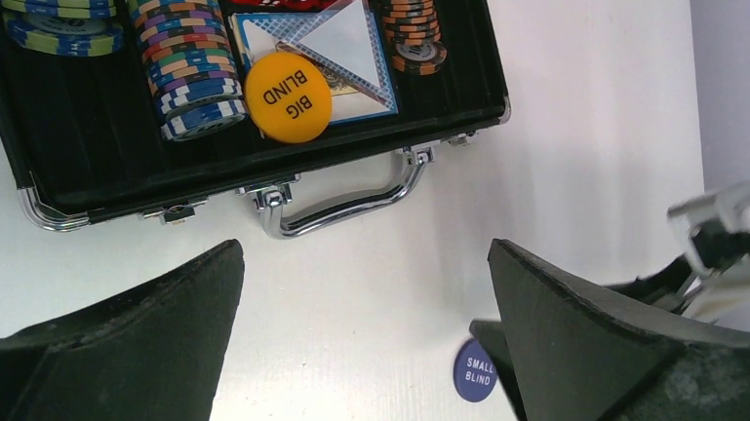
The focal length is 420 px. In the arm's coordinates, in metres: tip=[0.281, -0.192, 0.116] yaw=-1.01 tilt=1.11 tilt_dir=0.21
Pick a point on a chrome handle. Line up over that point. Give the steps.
Chrome handle: pixel (272, 195)
Going straight down, the gripper lands at: (258, 249)
Offset right in the picture ~ -0.004 m
Offset up in the picture ~ 0.028 m
Picture right, in the arm's axes = (cos(yaw), sin(yaw)) = (cos(-1.01), sin(-1.01)) = (0.532, -0.847)
Picture up, in the arm's axes = (-sin(yaw), cos(yaw)) = (0.847, 0.532)
Move = offset right * picture right + offset up * picture up = -0.004 * (0.532, -0.847) + 0.028 * (0.847, 0.532) = (0.022, 0.018) m
New position = tip + move = (0.281, -0.192) + (0.022, 0.018) = (0.303, -0.174) m
Length of the move = sqrt(0.022**2 + 0.018**2) = 0.028 m
Lined up before moving (within 0.02 m)? 0.028 >= 0.02, so no
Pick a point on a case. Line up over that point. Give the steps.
Case: pixel (99, 171)
Going straight down, the gripper lands at: (258, 249)
Offset right in the picture ~ -0.079 m
Offset up in the picture ~ 0.036 m
Picture right, in the arm's axes = (cos(yaw), sin(yaw)) = (cos(-1.01), sin(-1.01)) = (0.532, -0.847)
Picture up, in the arm's axes = (-sin(yaw), cos(yaw)) = (0.847, 0.532)
Move = offset right * picture right + offset up * picture up = -0.079 * (0.532, -0.847) + 0.036 * (0.847, 0.532) = (-0.012, 0.086) m
New position = tip + move = (0.281, -0.192) + (-0.012, 0.086) = (0.269, -0.106) m
Length of the move = sqrt((-0.012)**2 + 0.086**2) = 0.087 m
Lined up before moving (within 0.02 m)? 0.087 >= 0.02, so no
